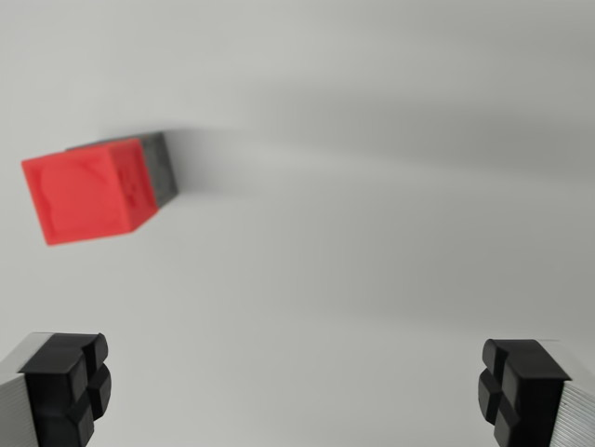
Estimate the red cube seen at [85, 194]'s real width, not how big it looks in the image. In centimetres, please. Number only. 7.4
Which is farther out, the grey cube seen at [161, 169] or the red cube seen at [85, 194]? grey cube
